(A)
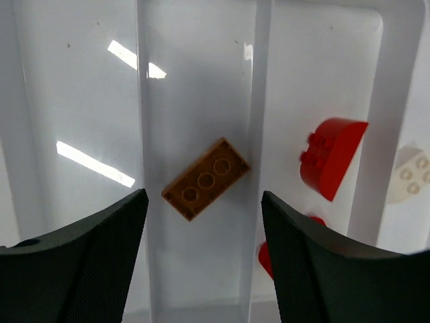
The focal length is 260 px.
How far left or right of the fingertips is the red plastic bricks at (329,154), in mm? 88 mm to the right.
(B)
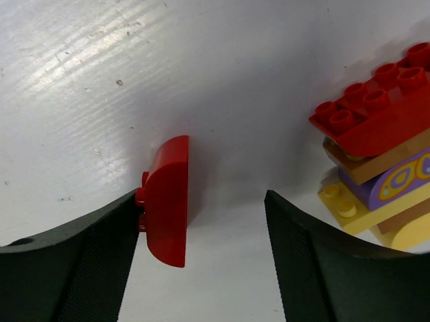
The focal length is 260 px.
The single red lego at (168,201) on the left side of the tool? Yep.
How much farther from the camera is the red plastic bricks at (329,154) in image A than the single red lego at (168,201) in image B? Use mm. 70 mm.
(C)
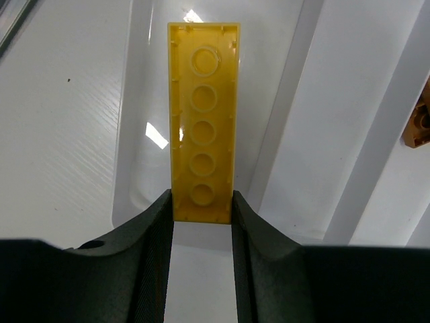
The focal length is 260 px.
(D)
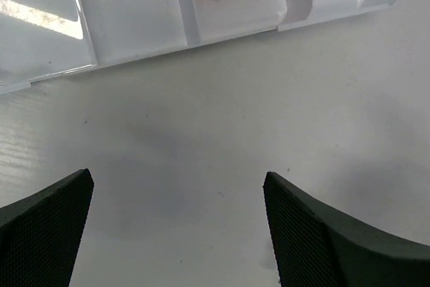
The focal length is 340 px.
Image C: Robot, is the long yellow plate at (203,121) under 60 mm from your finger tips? Yep.
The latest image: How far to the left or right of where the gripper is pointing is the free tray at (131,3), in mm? 42 mm to the left.
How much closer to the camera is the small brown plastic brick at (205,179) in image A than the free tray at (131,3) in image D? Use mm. 69 mm.
